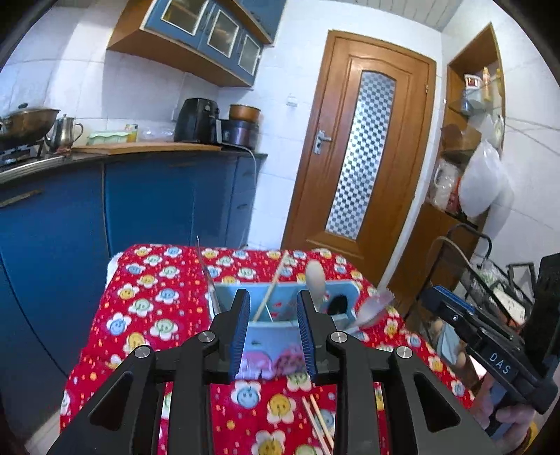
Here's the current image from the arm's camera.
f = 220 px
Could you work out the distance between pixel column 211, row 60 and pixel column 352, row 210? (Unit: inches)
Answer:
54.0 inches.
Give me the depth of pixel column 375, row 222. (Unit: inches)
Answer:
57.6 inches.
What is the depth value of pixel column 211, row 60? (Unit: inches)
Answer:
33.4 inches.
Please report the distance between the lens and pixel column 295, row 288. (Unit: inches)
Answer:
10.3 inches.
